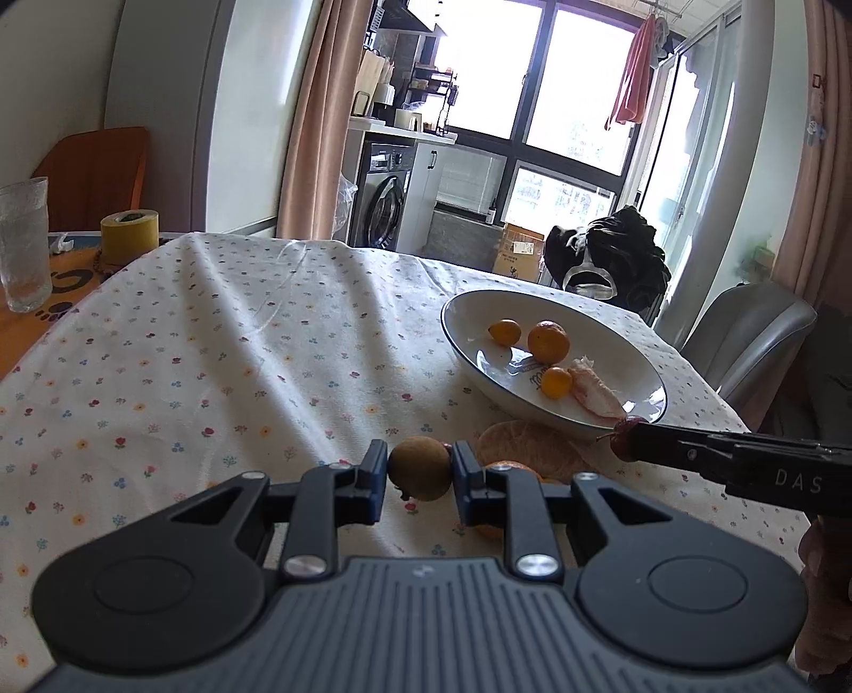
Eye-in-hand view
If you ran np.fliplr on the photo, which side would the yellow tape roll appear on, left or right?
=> right
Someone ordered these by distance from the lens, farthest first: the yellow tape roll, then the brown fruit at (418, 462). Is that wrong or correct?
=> correct
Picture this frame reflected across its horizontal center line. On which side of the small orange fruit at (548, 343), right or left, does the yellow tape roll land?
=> left
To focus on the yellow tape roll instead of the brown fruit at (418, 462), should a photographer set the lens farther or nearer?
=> farther
